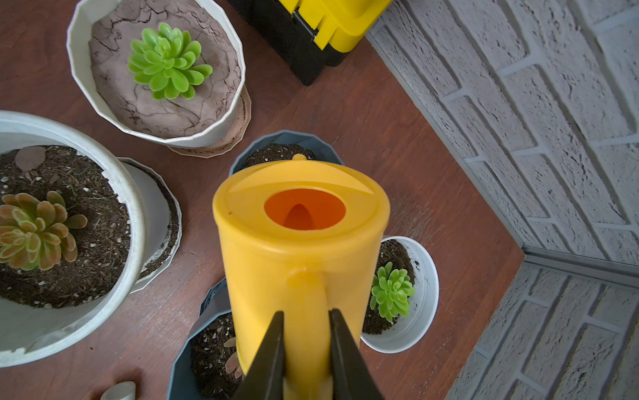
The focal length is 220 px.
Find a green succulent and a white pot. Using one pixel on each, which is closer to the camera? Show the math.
Green succulent: at (165, 54), depth ≈ 19.5 cm
White pot: at (396, 339), depth ≈ 28.7 cm
Depths: 19.5 < 28.7
Closer: green succulent
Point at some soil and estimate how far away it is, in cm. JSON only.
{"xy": [74, 282], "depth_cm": 20.7}
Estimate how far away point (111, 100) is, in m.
0.204
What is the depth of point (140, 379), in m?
0.305
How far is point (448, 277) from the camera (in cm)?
45.4
